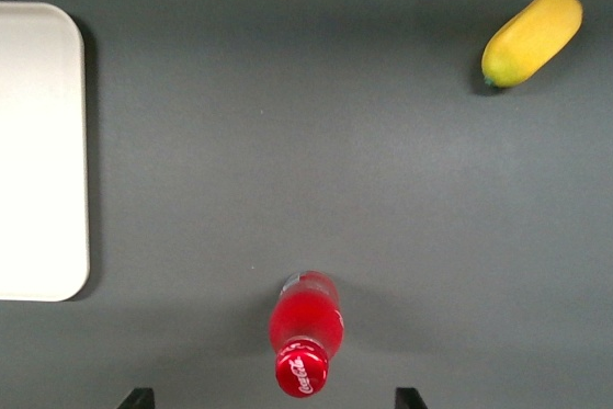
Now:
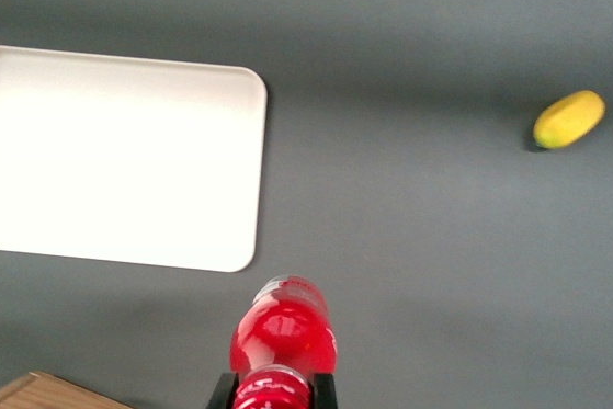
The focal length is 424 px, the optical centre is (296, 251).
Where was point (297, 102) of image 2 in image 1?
[131, 49]
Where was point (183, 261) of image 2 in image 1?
out of view
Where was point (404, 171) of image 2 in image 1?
[295, 138]
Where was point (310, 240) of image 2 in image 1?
[170, 248]
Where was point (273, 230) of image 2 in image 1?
[116, 238]
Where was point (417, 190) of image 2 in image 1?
[317, 163]
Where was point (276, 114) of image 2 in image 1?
[103, 69]
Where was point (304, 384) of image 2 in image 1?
moved
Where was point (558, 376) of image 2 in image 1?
out of view
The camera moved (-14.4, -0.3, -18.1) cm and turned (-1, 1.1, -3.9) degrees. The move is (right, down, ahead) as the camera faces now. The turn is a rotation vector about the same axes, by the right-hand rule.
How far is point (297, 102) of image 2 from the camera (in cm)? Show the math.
Match in image 1: (131, 49)
Lens distortion: small
With the camera's turn undone = (131, 49) rotated by (1, -1.1, 3.9) degrees = (135, 27)
Parallax in x = 135 - 297 = -162 px
Pixels from centre = 135 - 296 = -161 px
Depth = (focal length * move right - pixels from centre * move ahead) / parallax = (424 * (-14.4) - (-161) * (-18.1)) / (-162) = (-6105.6 - 2914.1) / (-162) = -9019.7 / (-162) = 55.7 cm
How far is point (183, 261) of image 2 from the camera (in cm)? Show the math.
Match in image 1: out of view, so can't triangulate
Estimated depth: about 57.9 cm
